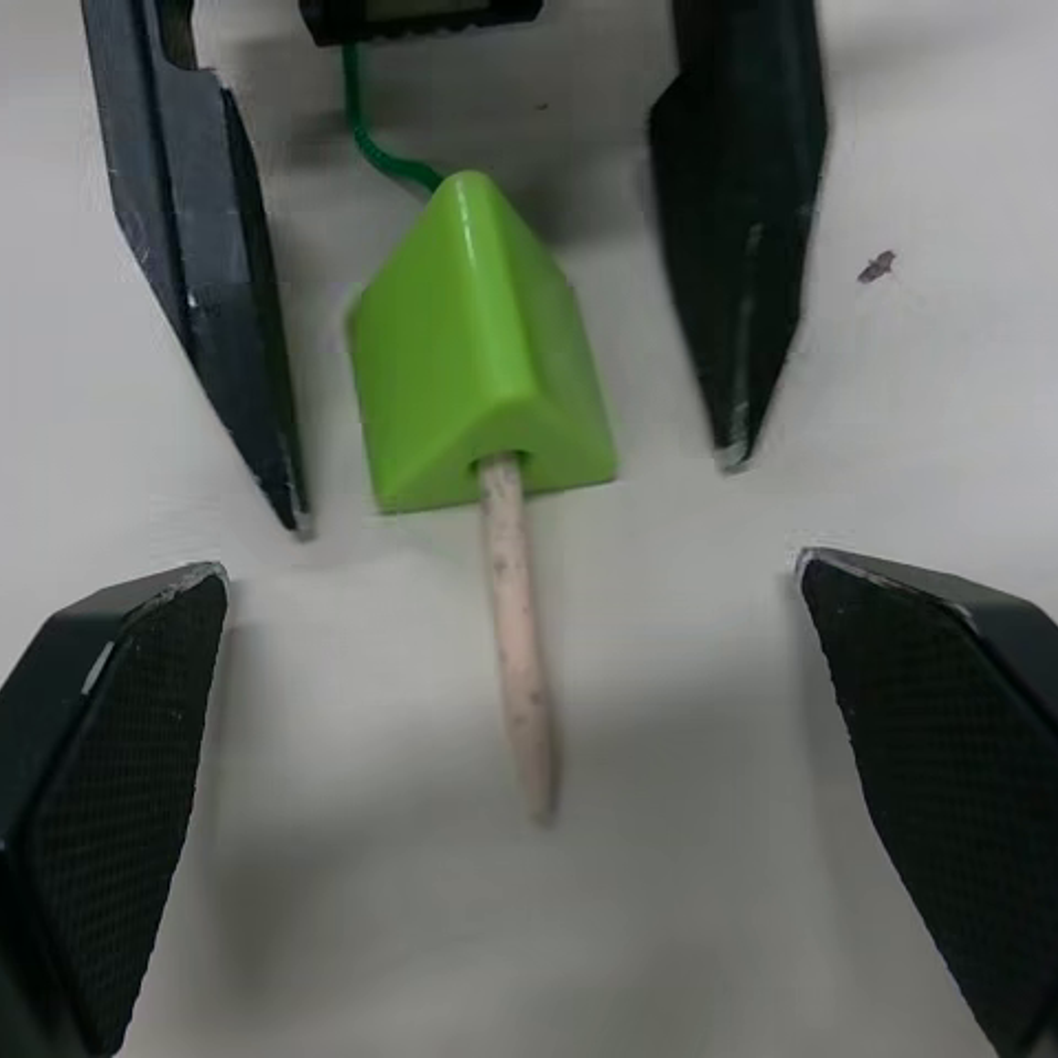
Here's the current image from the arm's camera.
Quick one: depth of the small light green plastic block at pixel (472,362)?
9.2 centimeters, roughly.
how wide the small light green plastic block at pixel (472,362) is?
Roughly 3.0 centimeters.
